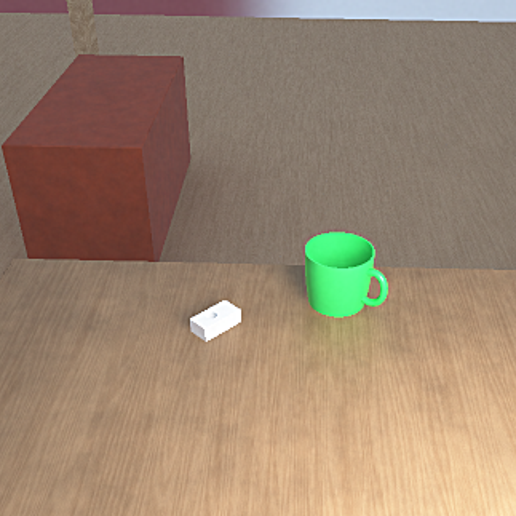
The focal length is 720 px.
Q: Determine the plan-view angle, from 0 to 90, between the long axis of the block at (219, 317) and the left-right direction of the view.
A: approximately 43°
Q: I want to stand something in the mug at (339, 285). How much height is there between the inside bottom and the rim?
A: approximately 80 millimeters
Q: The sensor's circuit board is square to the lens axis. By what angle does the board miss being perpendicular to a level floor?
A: approximately 32°
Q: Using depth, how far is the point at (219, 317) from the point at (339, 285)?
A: approximately 162 millimeters
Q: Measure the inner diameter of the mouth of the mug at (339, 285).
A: approximately 90 millimeters
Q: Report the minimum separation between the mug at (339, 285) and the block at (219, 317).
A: approximately 99 millimeters
